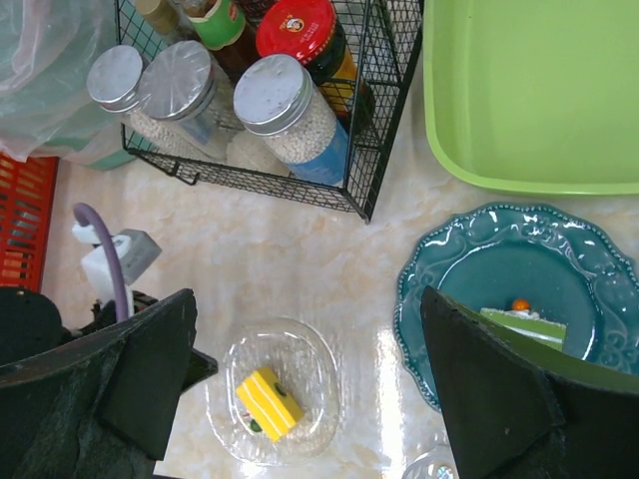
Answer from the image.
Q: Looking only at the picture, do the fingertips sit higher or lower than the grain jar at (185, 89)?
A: lower
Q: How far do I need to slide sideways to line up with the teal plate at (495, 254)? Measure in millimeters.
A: right: 168 mm
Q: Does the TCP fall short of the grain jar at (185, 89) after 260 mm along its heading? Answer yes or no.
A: no
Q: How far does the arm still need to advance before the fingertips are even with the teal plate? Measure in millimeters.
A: 143 mm
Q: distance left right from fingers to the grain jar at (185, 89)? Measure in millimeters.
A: left: 96 mm
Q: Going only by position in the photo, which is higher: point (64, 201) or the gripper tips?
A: point (64, 201)
